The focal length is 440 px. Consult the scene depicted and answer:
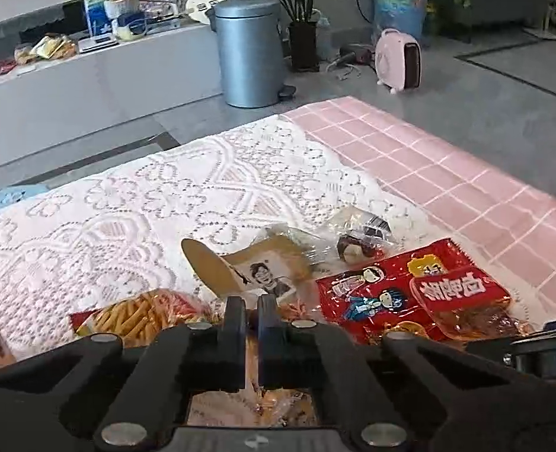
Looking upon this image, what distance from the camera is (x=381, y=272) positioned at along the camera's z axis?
0.965ft

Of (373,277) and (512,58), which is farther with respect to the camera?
(512,58)

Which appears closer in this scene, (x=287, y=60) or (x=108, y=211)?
(x=108, y=211)

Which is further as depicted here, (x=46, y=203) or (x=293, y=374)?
(x=46, y=203)

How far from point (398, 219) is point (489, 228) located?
0.09 metres

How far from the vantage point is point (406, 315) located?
0.27 m

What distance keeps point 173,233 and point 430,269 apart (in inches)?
8.63

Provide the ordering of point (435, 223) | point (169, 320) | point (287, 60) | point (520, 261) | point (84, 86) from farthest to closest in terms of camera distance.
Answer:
point (287, 60), point (84, 86), point (435, 223), point (520, 261), point (169, 320)

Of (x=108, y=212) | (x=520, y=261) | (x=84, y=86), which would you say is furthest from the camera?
(x=84, y=86)

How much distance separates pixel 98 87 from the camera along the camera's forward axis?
1461 mm

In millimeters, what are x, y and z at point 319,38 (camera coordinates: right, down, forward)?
(199, -867, 1931)

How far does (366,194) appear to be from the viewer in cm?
41.9

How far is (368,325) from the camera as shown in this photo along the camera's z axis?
26.5 centimetres

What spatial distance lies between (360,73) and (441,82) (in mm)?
368

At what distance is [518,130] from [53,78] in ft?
5.48

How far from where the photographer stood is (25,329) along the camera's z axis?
0.30 metres

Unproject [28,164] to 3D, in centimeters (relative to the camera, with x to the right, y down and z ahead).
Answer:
(-89.3, -21.5, 140.2)

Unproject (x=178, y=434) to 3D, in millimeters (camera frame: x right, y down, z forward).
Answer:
(-15, 32, 62)

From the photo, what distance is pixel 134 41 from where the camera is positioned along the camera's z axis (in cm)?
144.8

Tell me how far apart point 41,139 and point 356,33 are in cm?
169.0

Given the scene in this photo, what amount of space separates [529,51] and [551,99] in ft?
2.77

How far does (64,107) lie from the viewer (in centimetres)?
143.1

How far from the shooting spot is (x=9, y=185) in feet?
4.26
